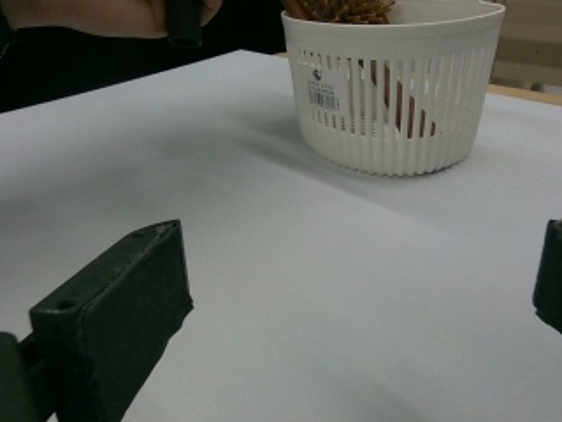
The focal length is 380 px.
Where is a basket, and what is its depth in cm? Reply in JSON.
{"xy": [390, 80], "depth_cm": 23.1}
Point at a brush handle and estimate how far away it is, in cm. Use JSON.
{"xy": [190, 34], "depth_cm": 27.6}
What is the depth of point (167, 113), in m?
0.418
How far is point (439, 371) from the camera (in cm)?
15.1
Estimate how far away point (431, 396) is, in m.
0.143
